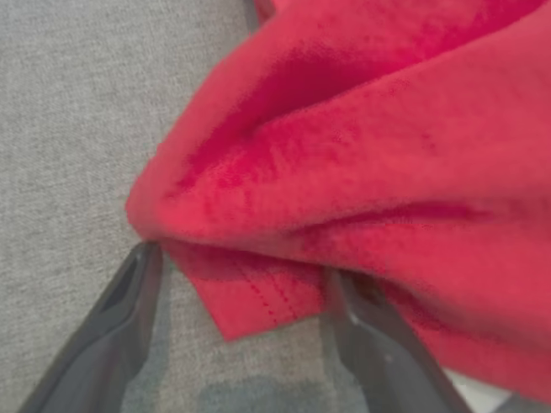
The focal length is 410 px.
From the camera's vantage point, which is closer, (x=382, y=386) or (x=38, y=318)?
(x=382, y=386)

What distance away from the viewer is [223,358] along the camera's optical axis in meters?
0.103

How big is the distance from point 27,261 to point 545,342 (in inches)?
4.91

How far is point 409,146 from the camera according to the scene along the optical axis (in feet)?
0.260

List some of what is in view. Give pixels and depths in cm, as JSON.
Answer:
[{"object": "garment", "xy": [511, 178], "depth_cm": 7.7}]

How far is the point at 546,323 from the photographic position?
79 millimetres

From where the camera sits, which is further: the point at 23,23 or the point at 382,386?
the point at 23,23

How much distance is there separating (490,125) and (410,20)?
0.025 metres

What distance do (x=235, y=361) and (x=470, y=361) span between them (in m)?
0.054

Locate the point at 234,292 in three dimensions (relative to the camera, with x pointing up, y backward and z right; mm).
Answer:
(-23, -107, -11)

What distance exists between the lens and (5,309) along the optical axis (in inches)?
4.01

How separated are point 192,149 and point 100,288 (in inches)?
1.97

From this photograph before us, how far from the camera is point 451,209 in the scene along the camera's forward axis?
0.080 metres

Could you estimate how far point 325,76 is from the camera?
0.268ft

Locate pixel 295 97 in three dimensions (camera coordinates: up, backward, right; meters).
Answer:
(0.022, -0.083, 0.004)

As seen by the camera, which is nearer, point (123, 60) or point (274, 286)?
point (274, 286)

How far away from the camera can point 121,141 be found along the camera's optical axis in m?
0.127

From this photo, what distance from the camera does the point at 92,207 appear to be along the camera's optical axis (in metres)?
0.117
